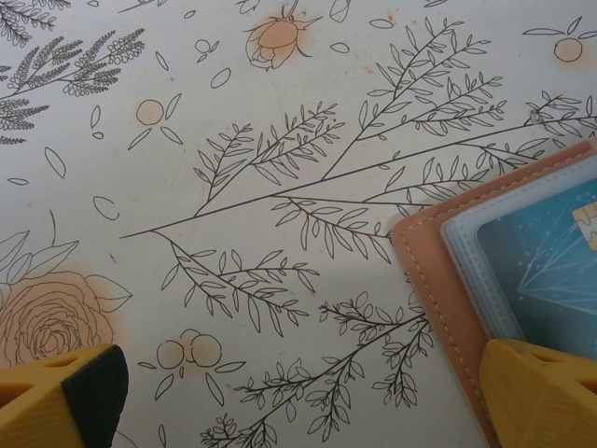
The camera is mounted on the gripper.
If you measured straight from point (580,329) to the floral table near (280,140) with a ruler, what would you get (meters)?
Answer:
About 0.09 meters
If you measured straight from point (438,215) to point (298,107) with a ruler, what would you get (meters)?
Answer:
About 0.05 meters
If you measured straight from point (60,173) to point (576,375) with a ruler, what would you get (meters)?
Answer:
About 0.15 meters
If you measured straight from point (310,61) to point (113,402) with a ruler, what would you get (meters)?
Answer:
About 0.11 meters
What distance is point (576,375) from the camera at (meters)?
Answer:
About 0.07 meters
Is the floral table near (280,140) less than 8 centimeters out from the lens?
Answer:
Nope
